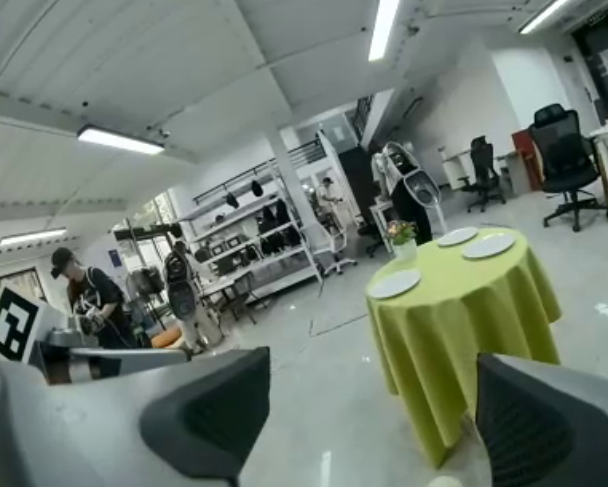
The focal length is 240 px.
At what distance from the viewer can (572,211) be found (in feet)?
4.740

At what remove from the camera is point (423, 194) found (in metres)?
2.284

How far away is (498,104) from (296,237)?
3.946 meters

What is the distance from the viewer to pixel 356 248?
162.94 inches

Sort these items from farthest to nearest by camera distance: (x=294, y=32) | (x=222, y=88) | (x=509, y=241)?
(x=222, y=88), (x=294, y=32), (x=509, y=241)

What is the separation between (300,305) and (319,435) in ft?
6.676

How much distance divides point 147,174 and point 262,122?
2.132 m

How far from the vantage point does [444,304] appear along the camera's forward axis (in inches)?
17.14

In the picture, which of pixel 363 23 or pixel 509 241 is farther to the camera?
pixel 363 23

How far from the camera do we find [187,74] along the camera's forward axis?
7.357 ft

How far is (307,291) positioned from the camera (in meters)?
3.517

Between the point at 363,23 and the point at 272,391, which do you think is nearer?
the point at 272,391

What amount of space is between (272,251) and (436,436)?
11.285 ft

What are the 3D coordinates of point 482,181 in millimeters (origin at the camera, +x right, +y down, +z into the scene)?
(2604, -950, 2878)

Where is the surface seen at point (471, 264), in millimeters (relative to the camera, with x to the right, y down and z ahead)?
(416, 55, 510)

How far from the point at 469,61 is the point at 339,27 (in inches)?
101.57

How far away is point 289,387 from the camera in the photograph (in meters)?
1.512

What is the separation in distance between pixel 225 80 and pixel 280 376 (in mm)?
3089

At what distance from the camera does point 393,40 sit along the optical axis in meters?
2.631

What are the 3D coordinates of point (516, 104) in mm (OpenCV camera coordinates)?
(3089, -2185, 2438)

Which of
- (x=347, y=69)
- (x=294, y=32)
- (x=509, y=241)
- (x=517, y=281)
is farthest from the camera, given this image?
(x=347, y=69)

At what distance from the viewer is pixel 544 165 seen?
1507 mm
